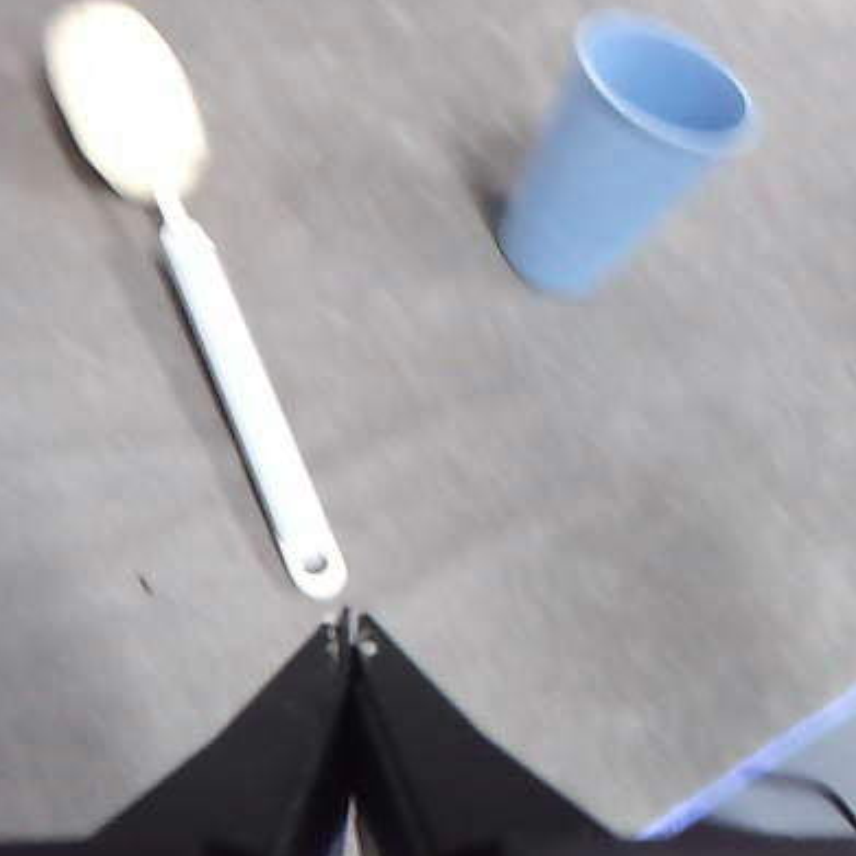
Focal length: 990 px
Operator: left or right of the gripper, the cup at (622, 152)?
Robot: My answer: right.
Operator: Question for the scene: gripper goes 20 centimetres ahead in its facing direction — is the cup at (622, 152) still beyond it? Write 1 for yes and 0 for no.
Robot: 1
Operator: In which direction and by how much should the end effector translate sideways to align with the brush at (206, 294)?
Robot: Should be 5.6 centimetres left.
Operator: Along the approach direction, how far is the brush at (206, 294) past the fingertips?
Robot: I'd say 27.3 centimetres.
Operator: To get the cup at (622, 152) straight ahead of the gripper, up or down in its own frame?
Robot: You'd move up.
